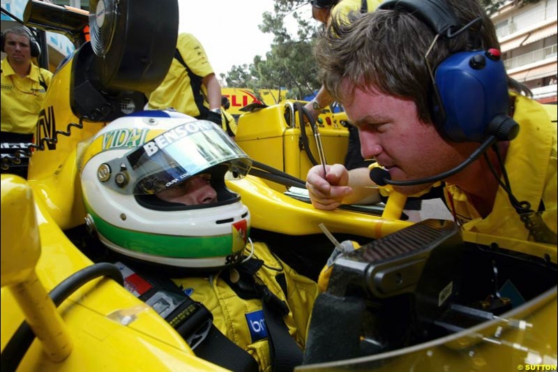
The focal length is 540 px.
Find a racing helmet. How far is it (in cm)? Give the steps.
Pixel: (157, 169)
Endpoints: (92, 139), (243, 249)
Span in pixels = √((243 − 92)² + (249 − 139)²) = 187 px
Actual span ≈ 28.6 cm
Depth = focal length × actual span ÷ span in pixels = 540 × 28.6 ÷ 187 = 82.6 cm
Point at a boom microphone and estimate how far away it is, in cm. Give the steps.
Pixel: (386, 177)
Endpoints: (376, 184), (496, 139)
Span in pixels = √((496 − 376)² + (184 − 139)²) = 128 px
Actual span ≈ 16.8 cm
Depth = focal length × actual span ÷ span in pixels = 540 × 16.8 ÷ 128 = 70.9 cm
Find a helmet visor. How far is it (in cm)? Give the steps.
Pixel: (176, 159)
Endpoints: (100, 177), (235, 144)
Span in pixels = √((235 − 100)² + (177 − 144)²) = 139 px
Actual span ≈ 21.3 cm
Depth = focal length × actual span ÷ span in pixels = 540 × 21.3 ÷ 139 = 82.7 cm
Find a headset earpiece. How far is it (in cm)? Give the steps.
Pixel: (474, 97)
Endpoints: (464, 51), (483, 139)
Span in pixels = √((483 − 464)² + (139 − 51)²) = 90 px
Actual span ≈ 9.3 cm
Depth = focal length × actual span ÷ span in pixels = 540 × 9.3 ÷ 90 = 55.8 cm
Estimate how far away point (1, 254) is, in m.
0.420
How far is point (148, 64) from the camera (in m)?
0.822
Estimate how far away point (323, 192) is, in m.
0.955
